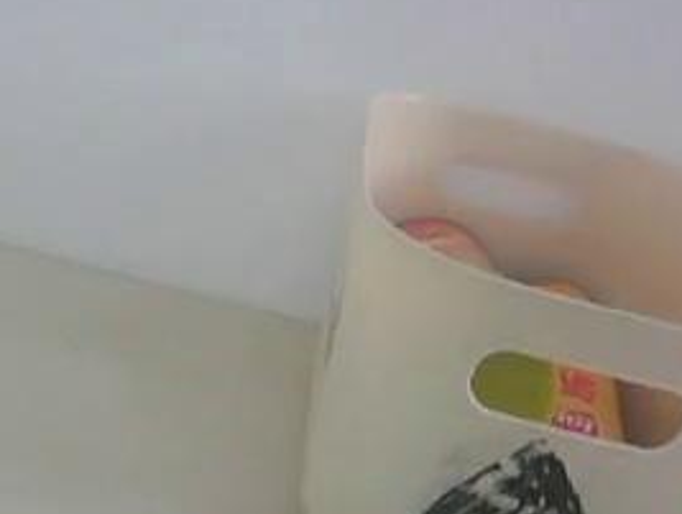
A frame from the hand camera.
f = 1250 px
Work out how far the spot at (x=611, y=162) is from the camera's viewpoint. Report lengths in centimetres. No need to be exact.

approx. 64 centimetres

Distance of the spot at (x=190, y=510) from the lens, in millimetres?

approx. 499 millimetres

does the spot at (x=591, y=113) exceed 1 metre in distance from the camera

no

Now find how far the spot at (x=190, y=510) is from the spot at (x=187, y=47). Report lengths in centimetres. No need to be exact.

approx. 24 centimetres

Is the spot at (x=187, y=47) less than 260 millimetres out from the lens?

no

